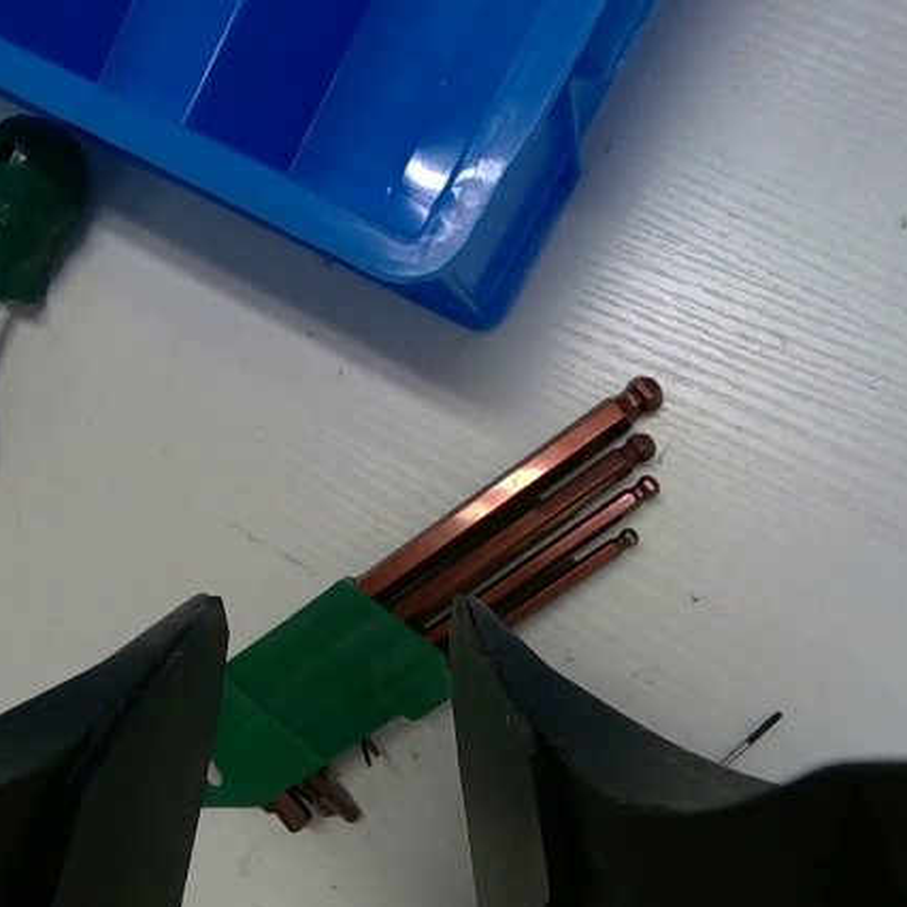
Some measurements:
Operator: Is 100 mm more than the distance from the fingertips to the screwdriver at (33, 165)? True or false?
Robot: false
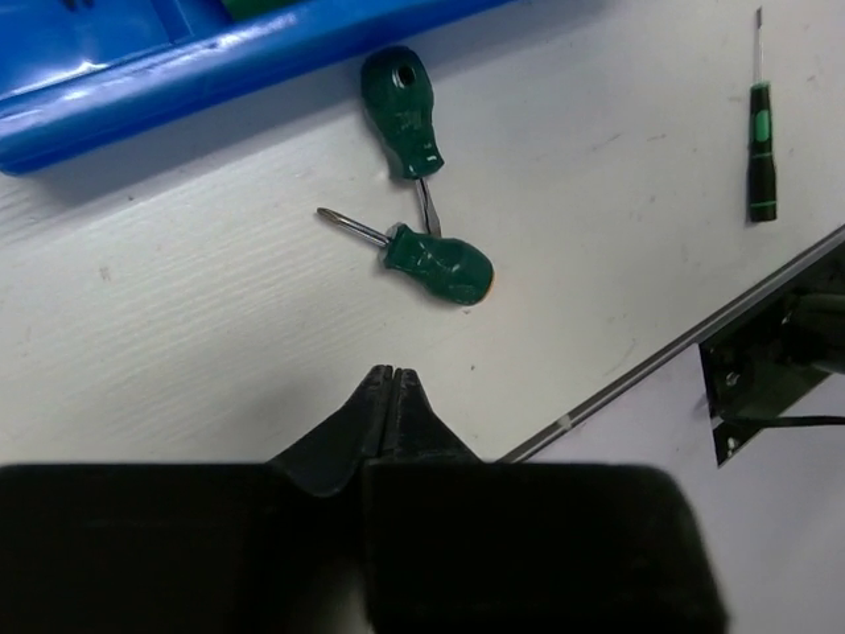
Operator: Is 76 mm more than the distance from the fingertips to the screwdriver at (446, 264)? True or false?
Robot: false
